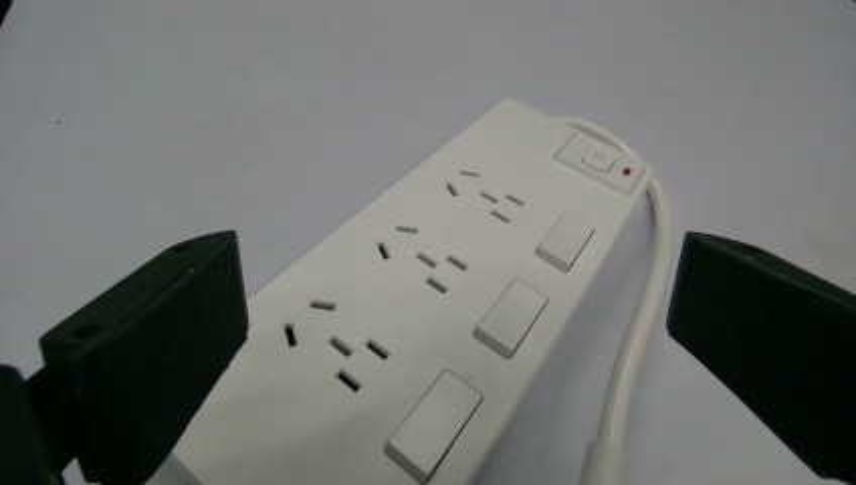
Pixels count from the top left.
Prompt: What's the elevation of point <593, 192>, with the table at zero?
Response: About 0.026 metres

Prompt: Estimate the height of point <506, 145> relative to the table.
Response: About 0.026 metres

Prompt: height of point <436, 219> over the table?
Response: About 0.026 metres

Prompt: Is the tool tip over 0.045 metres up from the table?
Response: Yes

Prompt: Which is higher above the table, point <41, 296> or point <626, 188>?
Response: Point <626, 188>

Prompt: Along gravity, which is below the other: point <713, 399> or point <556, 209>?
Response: Point <713, 399>

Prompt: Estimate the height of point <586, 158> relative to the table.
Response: About 0.028 metres

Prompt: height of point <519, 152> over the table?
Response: About 0.026 metres

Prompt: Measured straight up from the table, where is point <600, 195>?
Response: About 0.026 metres

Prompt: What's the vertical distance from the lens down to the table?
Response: About 0.153 metres

